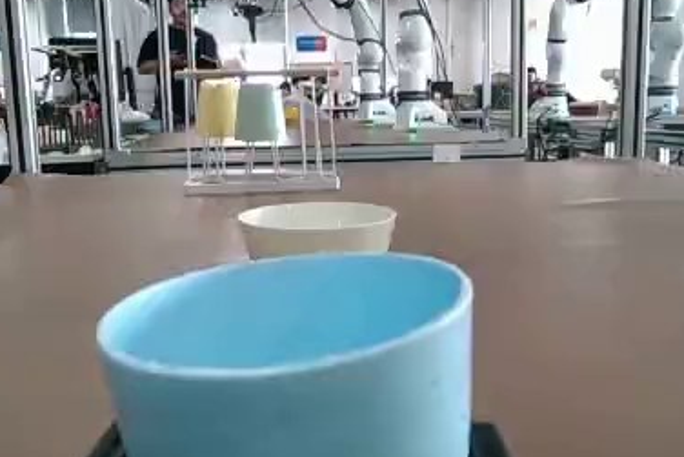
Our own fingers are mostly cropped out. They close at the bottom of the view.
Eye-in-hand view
| TCP vertical move in camera frame for the blue cup at pixel (x=290, y=392) | up |
| the blue cup at pixel (x=290, y=392) distance to camera | 0.10 metres |
